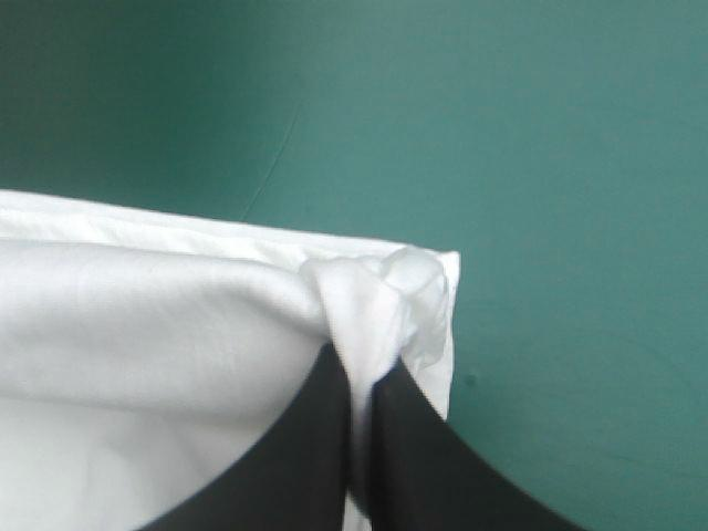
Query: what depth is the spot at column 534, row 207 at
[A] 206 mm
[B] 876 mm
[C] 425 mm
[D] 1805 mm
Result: [A]
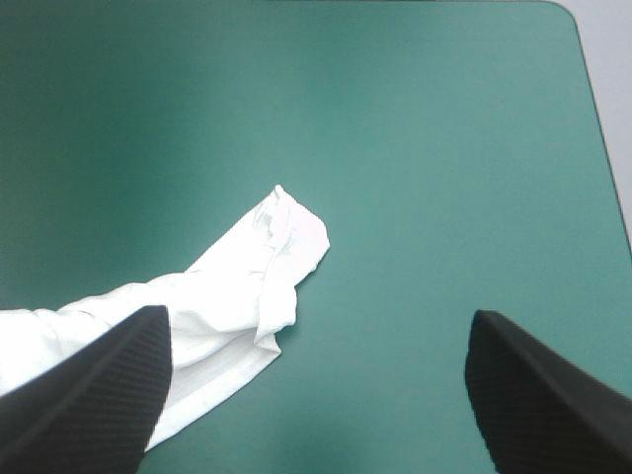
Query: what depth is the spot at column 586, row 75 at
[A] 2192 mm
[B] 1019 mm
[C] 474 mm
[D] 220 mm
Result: [C]
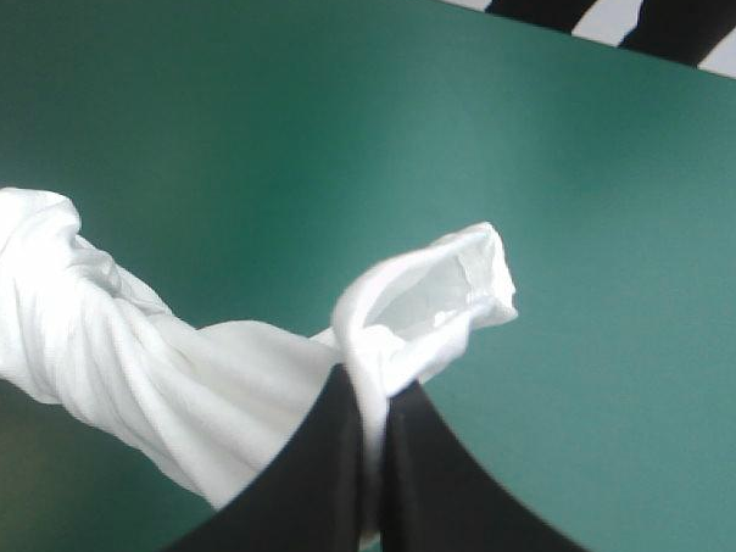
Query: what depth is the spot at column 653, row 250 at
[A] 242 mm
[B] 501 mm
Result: [B]
